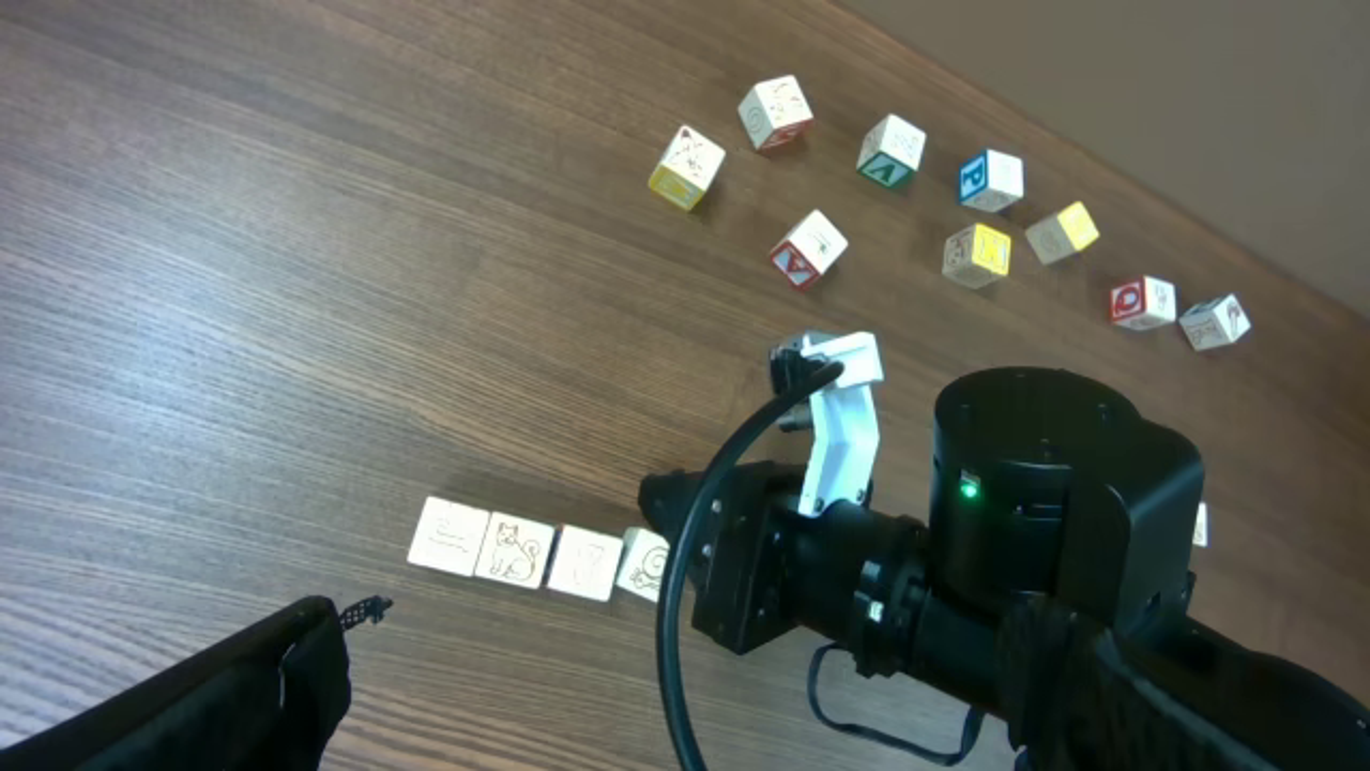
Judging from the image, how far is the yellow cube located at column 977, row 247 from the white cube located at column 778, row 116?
15.7 centimetres
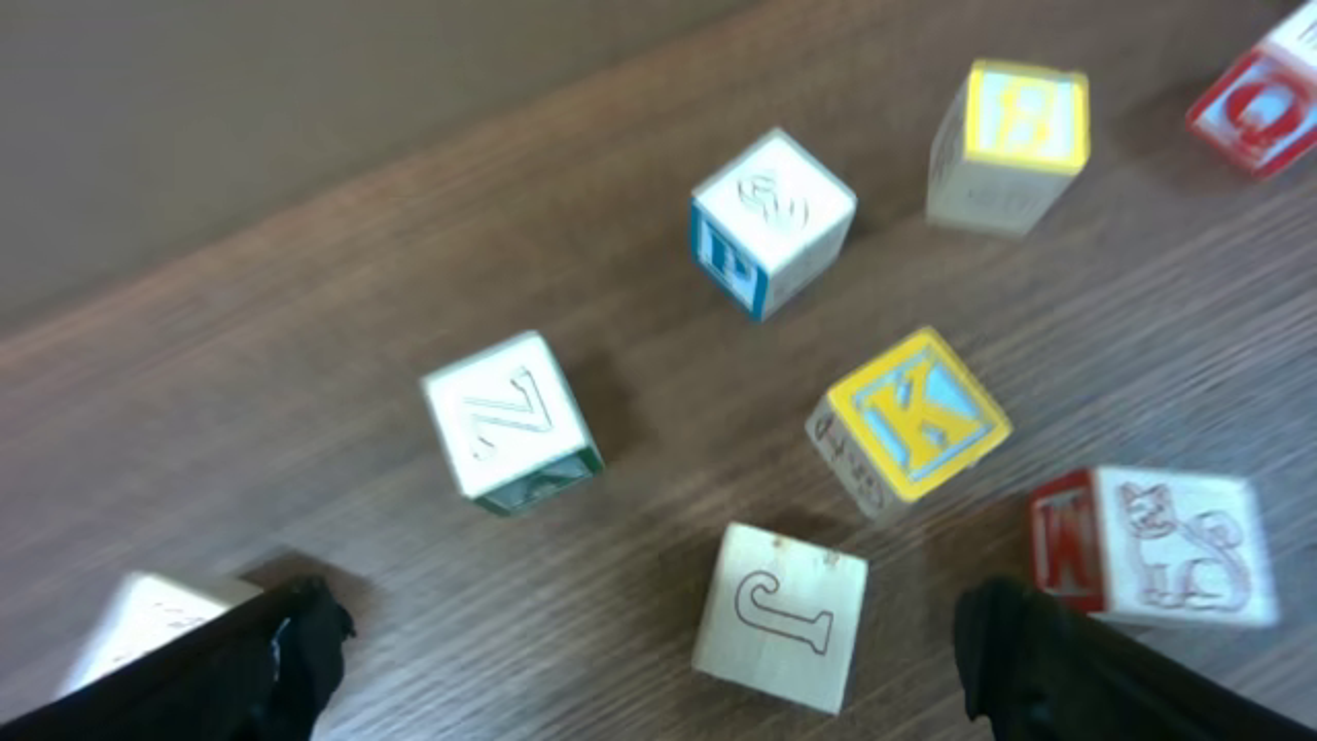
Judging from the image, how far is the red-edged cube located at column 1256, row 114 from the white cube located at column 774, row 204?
14.2 centimetres
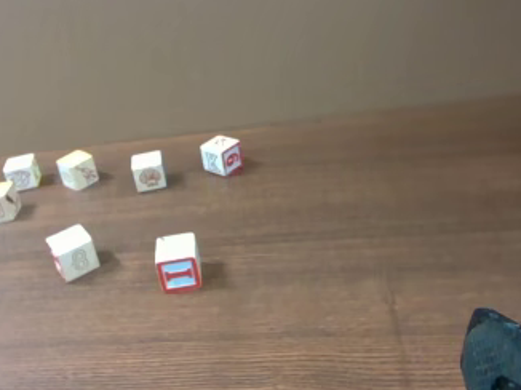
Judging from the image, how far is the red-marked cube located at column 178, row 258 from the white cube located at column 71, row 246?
9.4 centimetres
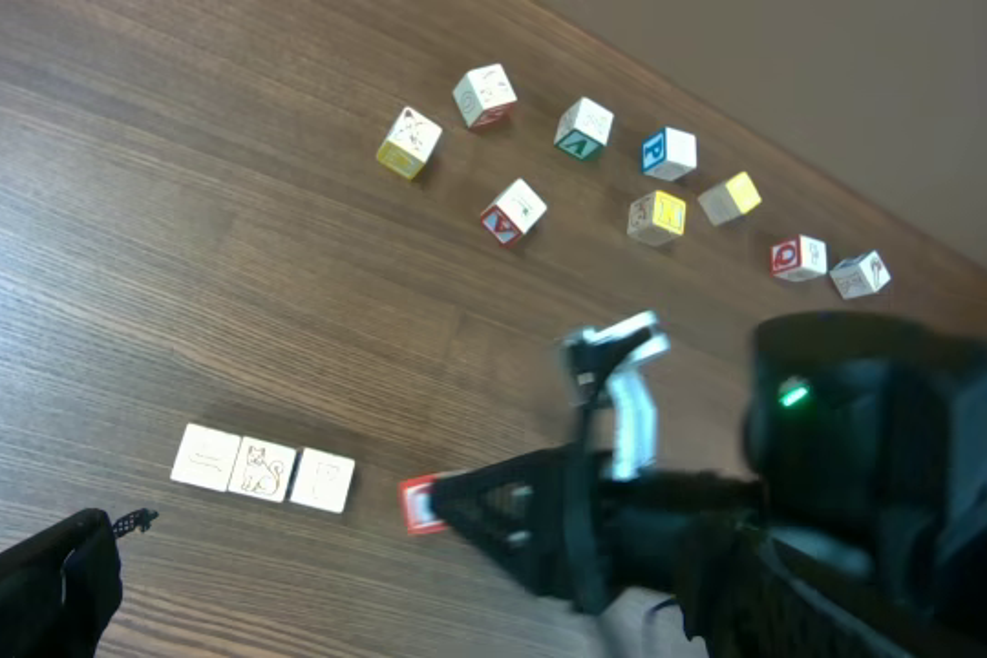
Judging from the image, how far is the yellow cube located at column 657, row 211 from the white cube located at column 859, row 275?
23.1 centimetres
